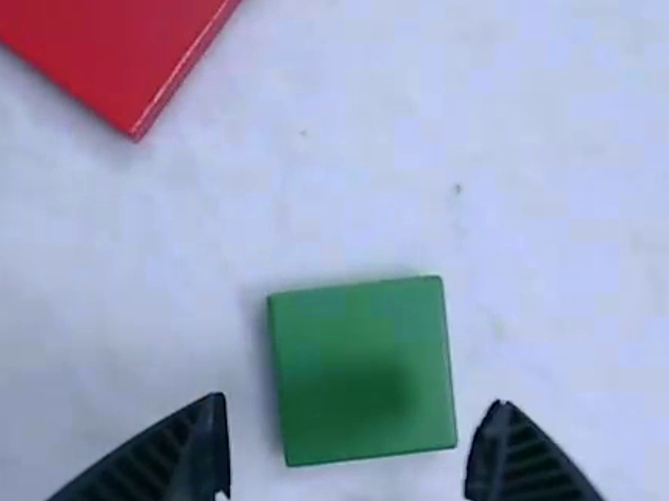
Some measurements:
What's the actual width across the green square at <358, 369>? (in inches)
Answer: 1.4in
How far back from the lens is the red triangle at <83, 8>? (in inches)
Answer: 5.3in
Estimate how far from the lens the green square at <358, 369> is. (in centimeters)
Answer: 13.9cm
